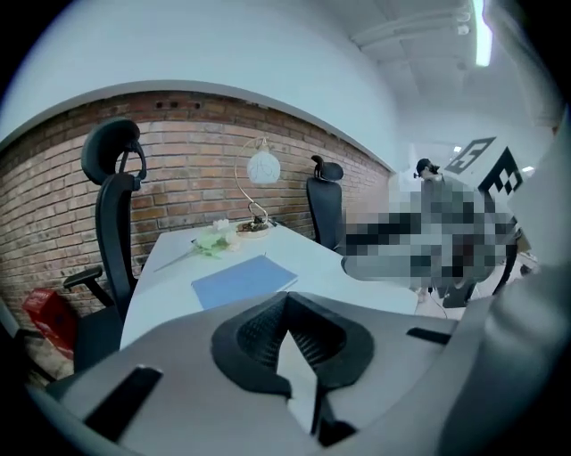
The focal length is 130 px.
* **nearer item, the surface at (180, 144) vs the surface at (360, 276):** the surface at (360, 276)
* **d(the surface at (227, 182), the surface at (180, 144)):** 11.9 inches
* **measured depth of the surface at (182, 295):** 9.0 inches
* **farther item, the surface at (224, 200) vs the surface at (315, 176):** the surface at (315, 176)
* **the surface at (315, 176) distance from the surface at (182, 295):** 37.7 inches
